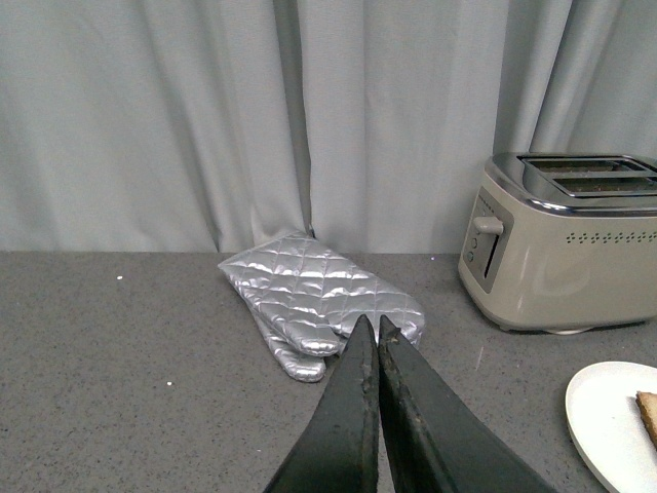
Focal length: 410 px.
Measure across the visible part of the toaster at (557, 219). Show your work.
True size ≈ 22.8 cm
Opposite edges: (557, 155), (557, 332)
Apparent size = 332 - 155 = 177 px
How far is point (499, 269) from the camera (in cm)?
48.3
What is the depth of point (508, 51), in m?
0.519
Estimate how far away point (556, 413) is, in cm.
42.0
